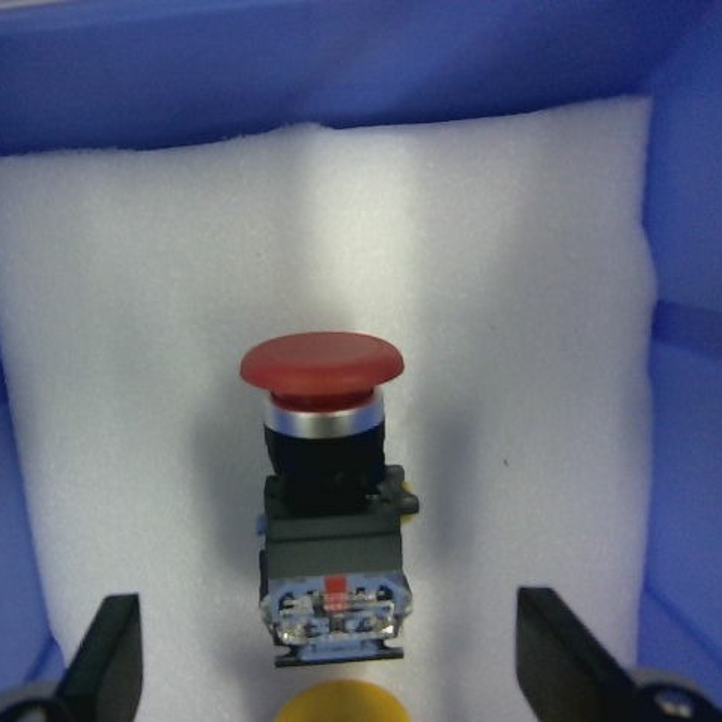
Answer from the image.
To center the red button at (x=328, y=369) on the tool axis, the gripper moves 0.001 meters right and 0.055 meters up.
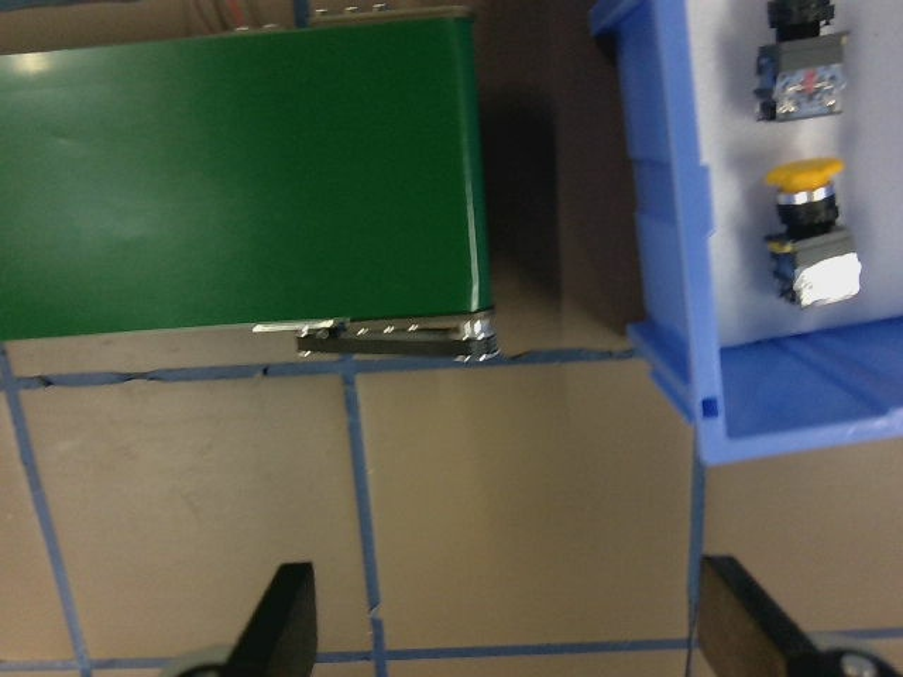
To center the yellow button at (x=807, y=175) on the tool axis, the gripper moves 0.183 meters right and 0.125 meters up.
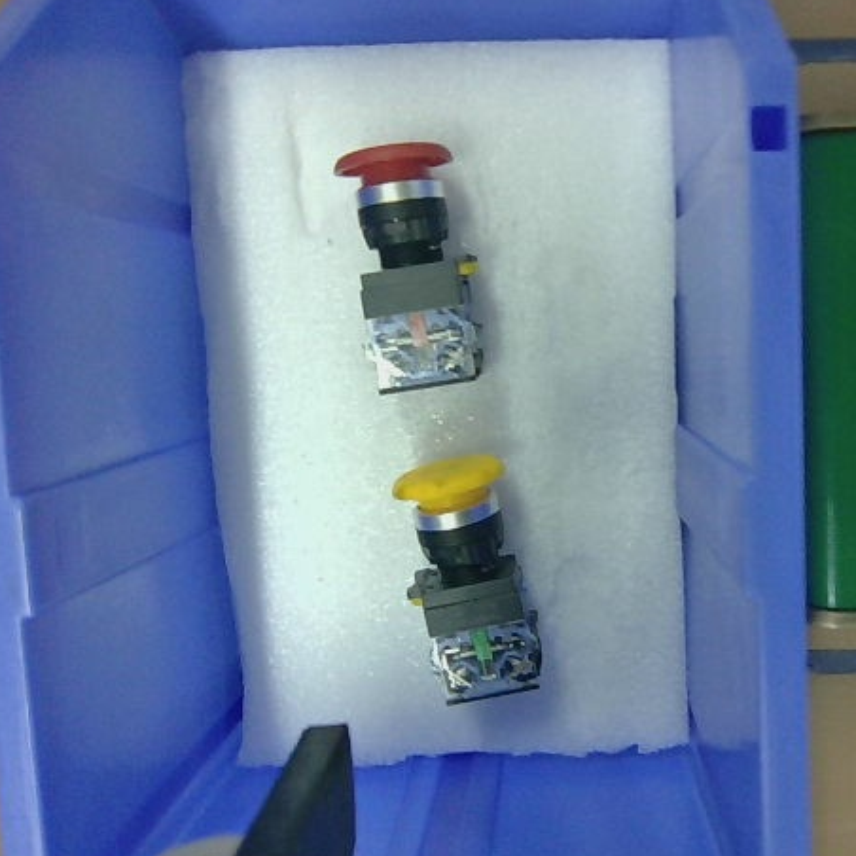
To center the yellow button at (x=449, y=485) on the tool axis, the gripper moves 0.045 meters left and 0.023 meters up.
